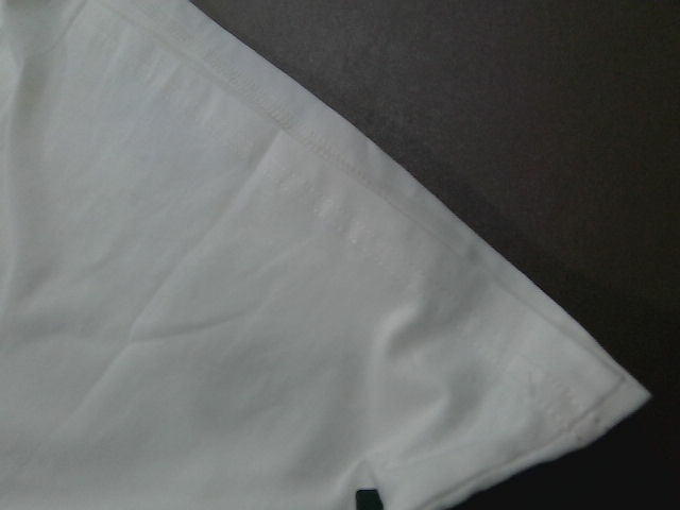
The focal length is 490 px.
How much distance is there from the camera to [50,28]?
0.934 feet

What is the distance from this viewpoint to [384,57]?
211mm

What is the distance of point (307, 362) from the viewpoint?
18.5 cm

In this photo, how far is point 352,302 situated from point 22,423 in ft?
0.528

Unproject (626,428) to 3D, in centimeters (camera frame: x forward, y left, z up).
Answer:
(14.9, -8.6, -5.3)

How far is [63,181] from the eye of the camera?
9.85 inches

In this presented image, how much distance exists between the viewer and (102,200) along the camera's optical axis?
0.238 meters

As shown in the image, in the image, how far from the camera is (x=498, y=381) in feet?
0.522

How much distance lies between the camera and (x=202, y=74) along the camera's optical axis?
0.779 ft

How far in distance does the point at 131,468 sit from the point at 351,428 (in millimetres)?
94

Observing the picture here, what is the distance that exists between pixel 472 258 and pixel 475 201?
2.3 cm

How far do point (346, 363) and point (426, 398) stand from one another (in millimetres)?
31

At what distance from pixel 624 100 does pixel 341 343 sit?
13.4 centimetres

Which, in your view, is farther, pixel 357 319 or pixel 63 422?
pixel 63 422

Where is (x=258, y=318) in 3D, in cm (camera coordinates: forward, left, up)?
(19.6, 3.3, -2.6)

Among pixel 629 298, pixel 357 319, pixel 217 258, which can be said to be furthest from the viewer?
pixel 217 258

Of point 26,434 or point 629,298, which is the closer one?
point 629,298

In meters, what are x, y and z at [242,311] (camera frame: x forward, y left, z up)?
(0.199, 0.040, -0.024)

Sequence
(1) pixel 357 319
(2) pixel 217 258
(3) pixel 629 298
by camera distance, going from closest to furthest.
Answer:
(3) pixel 629 298 < (1) pixel 357 319 < (2) pixel 217 258

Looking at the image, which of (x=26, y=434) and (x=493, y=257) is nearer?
(x=493, y=257)

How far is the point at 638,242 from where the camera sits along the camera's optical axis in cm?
16.0

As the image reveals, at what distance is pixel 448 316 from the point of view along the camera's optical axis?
17.2cm

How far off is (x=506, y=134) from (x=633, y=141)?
4.2 centimetres
